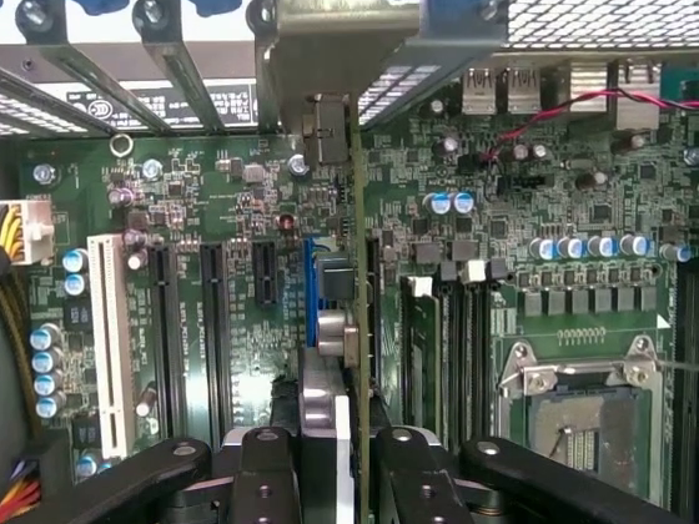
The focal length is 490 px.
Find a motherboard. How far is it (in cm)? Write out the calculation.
Pixel: (522, 263)
Endpoints: (31, 295), (677, 309)
Size in pixels = sqrt((677 - 31)^2 + (309 - 295)^2) = 646 px
Actual size: about 27.6 cm
Distance = focal length * actual size / size in pixels = 490 * 27.6 / 646 = 20.9 cm
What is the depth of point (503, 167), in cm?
20.4
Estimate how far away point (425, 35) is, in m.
0.091
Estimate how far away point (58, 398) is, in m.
0.194
